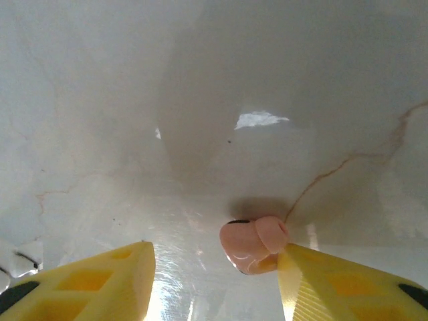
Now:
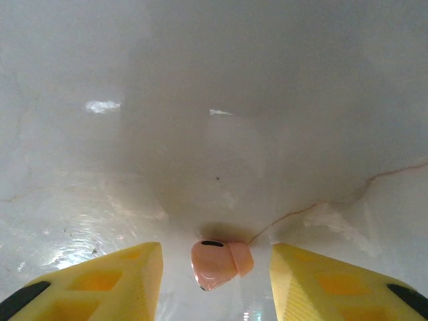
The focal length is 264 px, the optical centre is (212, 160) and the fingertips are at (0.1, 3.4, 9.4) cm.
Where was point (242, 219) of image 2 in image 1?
[269, 188]
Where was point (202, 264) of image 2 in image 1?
[231, 244]
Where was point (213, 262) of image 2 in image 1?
[242, 241]
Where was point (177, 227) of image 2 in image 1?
[205, 207]
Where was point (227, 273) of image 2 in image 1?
[257, 252]
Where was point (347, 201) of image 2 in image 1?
[384, 152]
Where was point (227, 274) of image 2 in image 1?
[258, 252]
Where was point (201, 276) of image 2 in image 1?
[233, 257]
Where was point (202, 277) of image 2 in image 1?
[234, 257]
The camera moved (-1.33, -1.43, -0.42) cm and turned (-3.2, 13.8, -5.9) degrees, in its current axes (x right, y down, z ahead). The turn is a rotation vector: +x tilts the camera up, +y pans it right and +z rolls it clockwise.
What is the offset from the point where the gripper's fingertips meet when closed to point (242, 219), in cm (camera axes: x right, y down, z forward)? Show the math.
Match in image 1: (269, 188)
Lens distortion: small
Corrected for the turn = (269, 188) rotated by (3.2, -13.8, 5.9) degrees = (202, 175)
Disparity in y = 175 − 219 = -44 px
Pixels from centre = 175 − 160 = 15 px
Depth = (focal length × move down − pixels from centre × move ahead) / disparity = (264 × (-1.43) − 15 × (-0.42)) / (-44) = (-377.52 − (-6.3)) / (-44) = -371.22 / (-44) = 8.4 cm
Right of the camera = (x − centre x) × depth / focal length = (242 − 212) × 8.4 / 264 = 1.0 cm
Down from the camera = (y − centre y) × depth / focal length = (219 − 160) × 8.4 / 264 = 1.9 cm
Offset = (right, down, depth) − fingertips = (1.0, 1.9, 8.4) − (0.1, 3.4, 9.4) = (0.9, -1.5, -1.0) cm
Between the fingers? maybe
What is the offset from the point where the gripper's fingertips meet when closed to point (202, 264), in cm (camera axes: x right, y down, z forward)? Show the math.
Match in image 1: (231, 244)
Lens distortion: small
Corrected for the turn = (231, 244) rotated by (3.2, -13.8, 5.9) degrees = (159, 227)
Disparity in x = 159 − 202 = -43 px
Pixels from centre = 159 − 212 = -53 px
Depth = (focal length × move right − pixels from centre × move ahead) / disparity = (264 × (-1.33) − (-53) × (-0.42)) / (-43) = (-351.12 − 22.26) / (-43) = -373.38 / (-43) = 8.7 cm
Right of the camera = (x − centre x) × depth / focal length = (202 − 212) × 8.7 / 264 = -0.3 cm
Down from the camera = (y − centre y) × depth / focal length = (264 − 160) × 8.7 / 264 = 3.4 cm
Offset = (right, down, depth) − fingertips = (-0.3, 3.4, 8.7) − (0.1, 3.4, 9.4) = (-0.4, 0.0, -0.7) cm
Between the fingers? yes
